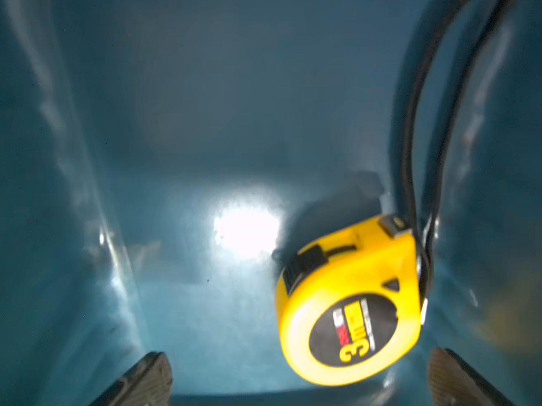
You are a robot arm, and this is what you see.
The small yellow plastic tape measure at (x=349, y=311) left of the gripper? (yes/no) no
